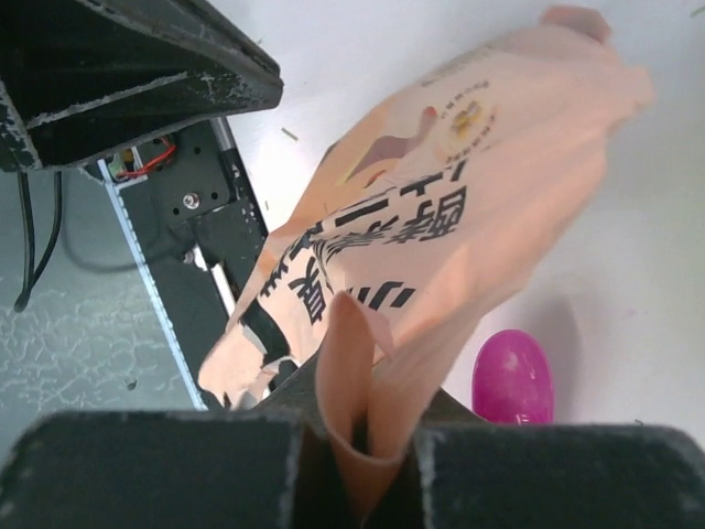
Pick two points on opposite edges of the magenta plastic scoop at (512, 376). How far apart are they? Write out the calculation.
Actual span ≈ 5.4 cm
Edge pixels: (473, 376), (550, 376)
Apparent span = 550 − 473 = 77 px
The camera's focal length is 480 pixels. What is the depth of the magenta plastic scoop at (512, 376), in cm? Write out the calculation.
Depth = focal length × actual span / apparent span = 480 × 5.4 / 77 = 33.7 cm
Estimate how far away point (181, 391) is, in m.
0.456
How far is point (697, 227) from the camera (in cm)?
34.4
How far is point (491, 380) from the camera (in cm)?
34.8
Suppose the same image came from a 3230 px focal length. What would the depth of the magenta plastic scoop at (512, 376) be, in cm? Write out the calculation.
Depth = focal length × actual span / apparent span = 3230 × 5.4 / 77 = 226.5 cm
